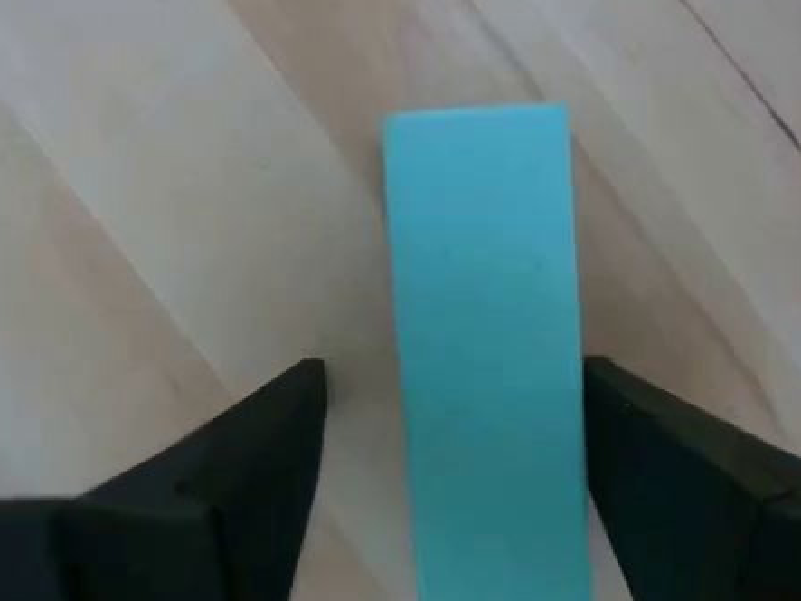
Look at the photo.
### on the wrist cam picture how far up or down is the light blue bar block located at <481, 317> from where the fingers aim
Looks like 0.9 inches up.

